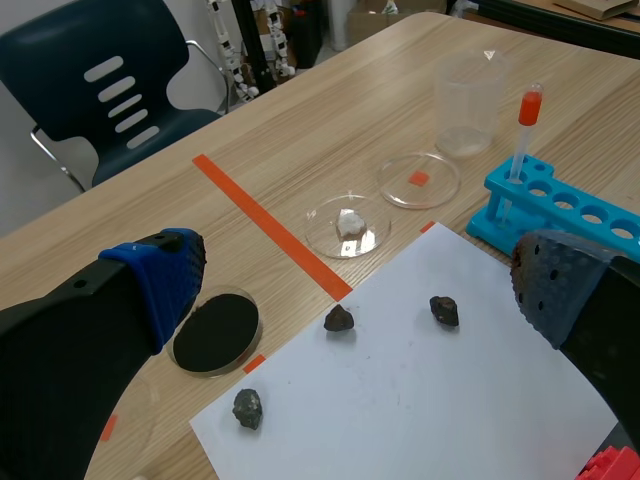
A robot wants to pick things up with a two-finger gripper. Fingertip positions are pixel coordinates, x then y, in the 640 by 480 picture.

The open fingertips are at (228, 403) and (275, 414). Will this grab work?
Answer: Yes

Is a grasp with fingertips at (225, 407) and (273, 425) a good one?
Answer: Yes

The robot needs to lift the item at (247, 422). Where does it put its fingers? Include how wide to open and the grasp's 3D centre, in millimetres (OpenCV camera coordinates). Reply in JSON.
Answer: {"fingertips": [[227, 407], [275, 415]], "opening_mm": 40, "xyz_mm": [-56, 128, 306]}

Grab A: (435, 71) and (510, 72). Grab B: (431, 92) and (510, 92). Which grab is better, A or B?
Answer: B

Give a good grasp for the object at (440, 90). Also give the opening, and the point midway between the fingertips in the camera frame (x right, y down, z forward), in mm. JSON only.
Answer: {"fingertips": [[430, 94], [511, 95]], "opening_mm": 90, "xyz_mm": [170, -178, 457]}

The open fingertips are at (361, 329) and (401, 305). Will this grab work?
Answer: No

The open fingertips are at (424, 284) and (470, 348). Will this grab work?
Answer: Yes

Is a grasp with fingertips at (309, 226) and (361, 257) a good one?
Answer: No

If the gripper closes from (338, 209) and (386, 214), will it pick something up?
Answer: No

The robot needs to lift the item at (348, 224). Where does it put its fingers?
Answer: [[327, 228], [372, 221]]

